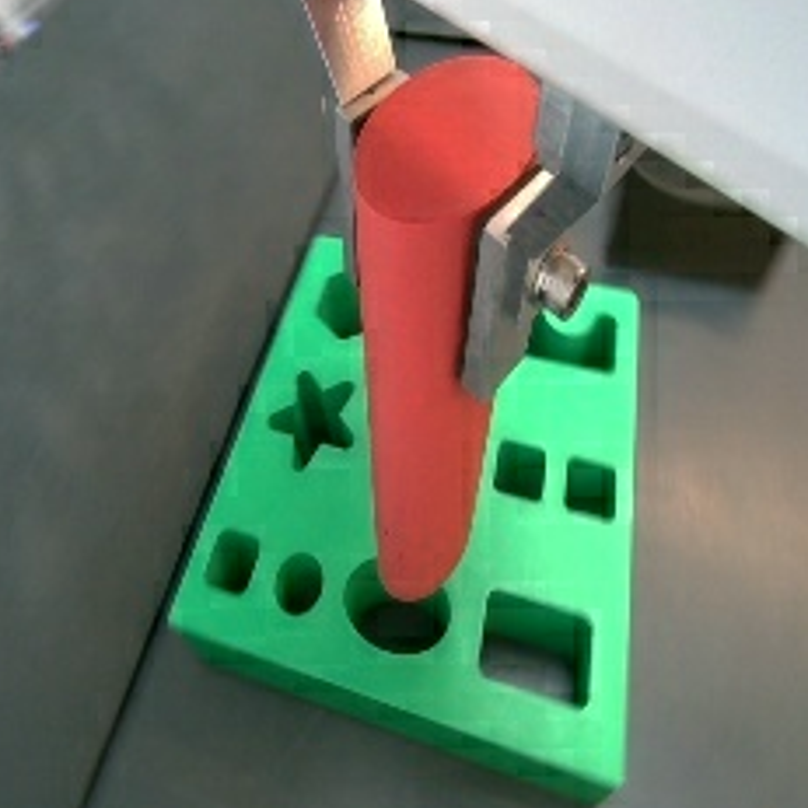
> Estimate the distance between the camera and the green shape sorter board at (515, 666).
about 0.315 m
